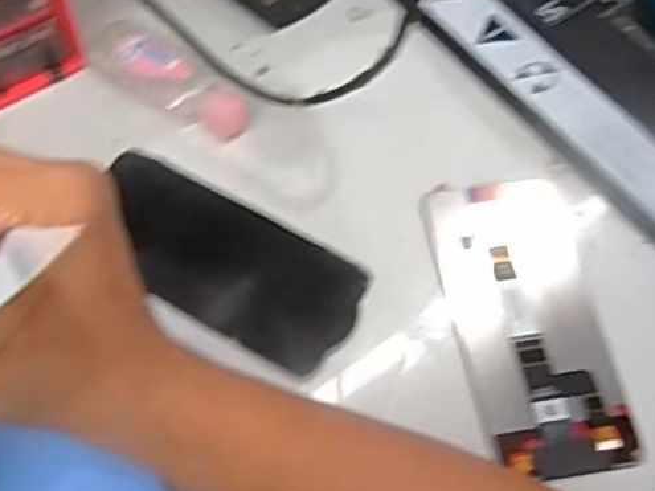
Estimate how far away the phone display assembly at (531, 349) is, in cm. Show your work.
Edge pixels: (483, 186), (573, 478)
Actual span: about 15.6 cm
Span in pixels = sqrt((573 - 483)^2 + (478 - 186)^2) = 306 px
Focal length: about 770 px
Distance from the camera = focal length * actual span / span in pixels = 770 * 15.6 / 306 = 39.3 cm
